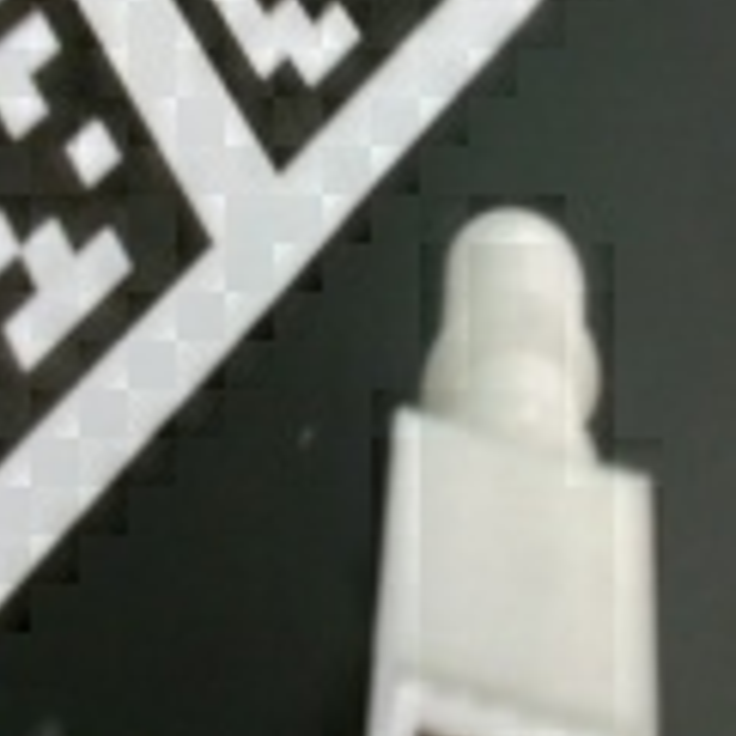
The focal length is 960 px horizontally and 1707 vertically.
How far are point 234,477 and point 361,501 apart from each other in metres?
0.02

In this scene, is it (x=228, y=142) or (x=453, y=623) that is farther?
(x=228, y=142)

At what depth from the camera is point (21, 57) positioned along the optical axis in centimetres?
16.9

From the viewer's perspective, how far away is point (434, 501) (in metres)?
0.11

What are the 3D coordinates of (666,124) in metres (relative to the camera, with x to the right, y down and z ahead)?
(0.055, -0.025, 0.172)

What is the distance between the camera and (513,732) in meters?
0.10

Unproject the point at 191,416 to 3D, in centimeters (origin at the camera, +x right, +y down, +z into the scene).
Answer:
(-2.6, 0.4, 14.7)

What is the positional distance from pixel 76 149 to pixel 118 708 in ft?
0.19

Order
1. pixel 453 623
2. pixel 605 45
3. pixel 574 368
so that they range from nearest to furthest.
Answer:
pixel 453 623
pixel 574 368
pixel 605 45

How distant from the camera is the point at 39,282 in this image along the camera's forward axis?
0.15m

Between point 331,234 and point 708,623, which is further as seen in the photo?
point 331,234

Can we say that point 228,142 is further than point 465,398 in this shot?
Yes

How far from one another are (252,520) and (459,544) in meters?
0.04

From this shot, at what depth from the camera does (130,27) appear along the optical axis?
0.567 feet

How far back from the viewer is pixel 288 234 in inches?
6.26

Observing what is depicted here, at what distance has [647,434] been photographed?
0.15 metres

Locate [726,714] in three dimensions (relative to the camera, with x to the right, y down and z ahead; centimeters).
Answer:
(5.1, 2.8, 13.4)

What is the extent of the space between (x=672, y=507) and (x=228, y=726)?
2.70 inches

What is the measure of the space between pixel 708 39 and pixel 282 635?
0.11 meters

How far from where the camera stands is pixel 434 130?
0.17 m

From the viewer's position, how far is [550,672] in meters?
0.10

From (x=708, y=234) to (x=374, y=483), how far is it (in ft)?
0.22

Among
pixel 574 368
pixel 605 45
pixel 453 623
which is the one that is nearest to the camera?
pixel 453 623
